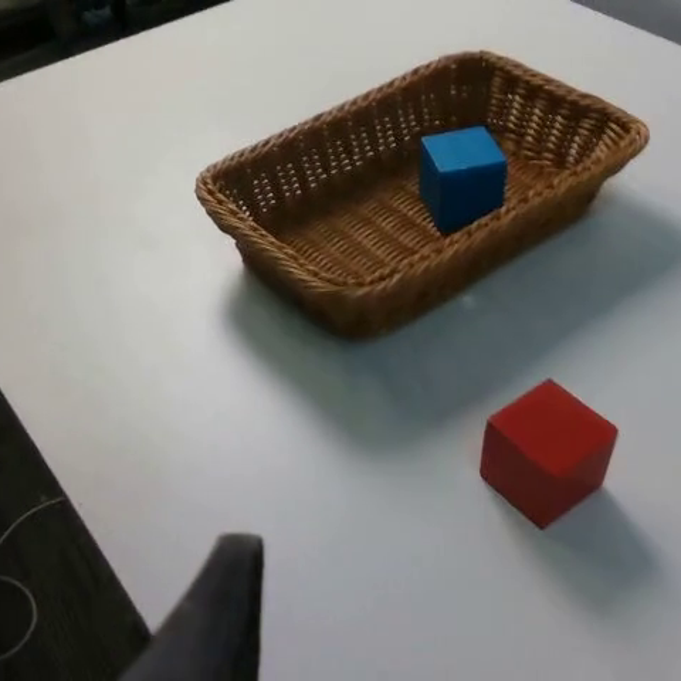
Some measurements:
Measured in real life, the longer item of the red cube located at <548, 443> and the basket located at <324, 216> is the basket.
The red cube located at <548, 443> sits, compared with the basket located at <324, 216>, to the right in the photo.
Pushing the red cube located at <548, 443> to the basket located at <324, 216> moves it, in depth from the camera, farther
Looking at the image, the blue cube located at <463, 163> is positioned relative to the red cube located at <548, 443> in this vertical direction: up.
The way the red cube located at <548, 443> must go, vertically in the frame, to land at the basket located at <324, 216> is up.
